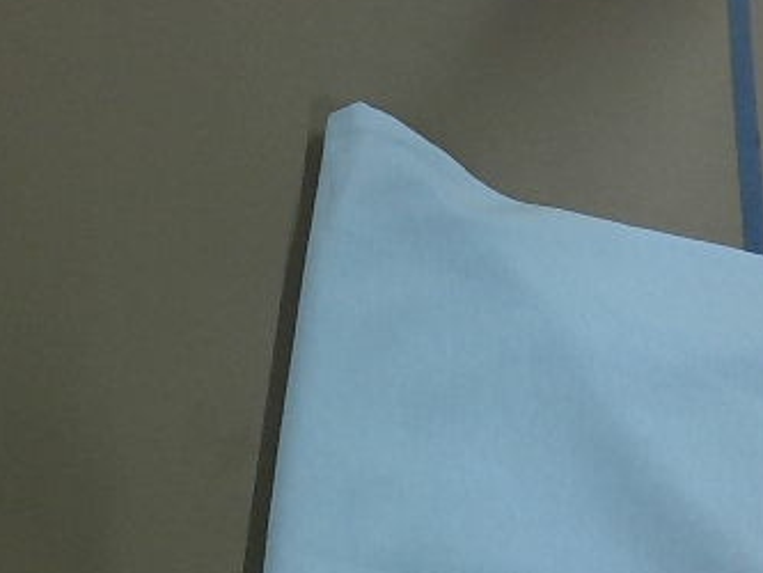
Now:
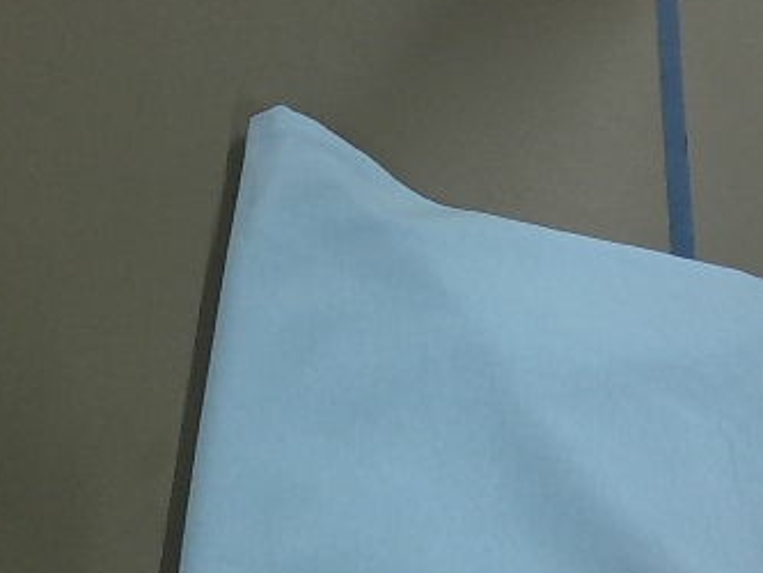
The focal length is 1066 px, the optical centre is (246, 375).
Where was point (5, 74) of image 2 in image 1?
[91, 72]
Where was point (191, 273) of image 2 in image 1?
[273, 268]
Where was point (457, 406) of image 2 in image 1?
[535, 401]
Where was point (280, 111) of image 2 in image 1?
[359, 108]
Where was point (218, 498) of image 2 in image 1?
[303, 490]
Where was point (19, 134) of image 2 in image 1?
[105, 130]
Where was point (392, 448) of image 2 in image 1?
[472, 442]
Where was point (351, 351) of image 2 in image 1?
[430, 346]
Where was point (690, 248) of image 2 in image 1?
out of view
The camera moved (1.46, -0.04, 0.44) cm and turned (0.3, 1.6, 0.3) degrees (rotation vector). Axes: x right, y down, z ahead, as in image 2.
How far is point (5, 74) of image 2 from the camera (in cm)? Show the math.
Match in image 1: (91, 72)
Lens distortion: small
Without the rotation = (91, 72) rotated by (-0.3, -1.6, -0.3) degrees = (59, 78)
Disparity in x = 59 - 5 = 54 px
Pixels from centre = 59 - 246 = -187 px
Depth = (focal length · move right - pixels from centre · move ahead) / disparity = (1066 · 1.46 - (-187) · 0.44) / 54 = (1556.36 - (-82.28)) / 54 = 1638.64 / 54 = 30.3 cm
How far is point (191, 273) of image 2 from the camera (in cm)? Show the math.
Match in image 1: (273, 268)
Lens distortion: small
Without the rotation = (273, 268) rotated by (-0.3, -1.6, -0.3) degrees = (243, 274)
Disparity in x = 243 - 191 = 52 px
Pixels from centre = 243 - 246 = -3 px
Depth = (focal length · move right - pixels from centre · move ahead) / disparity = (1066 · 1.46 - (-3) · 0.44) / 52 = (1556.36 - (-1.32)) / 52 = 1557.68 / 52 = 30.0 cm
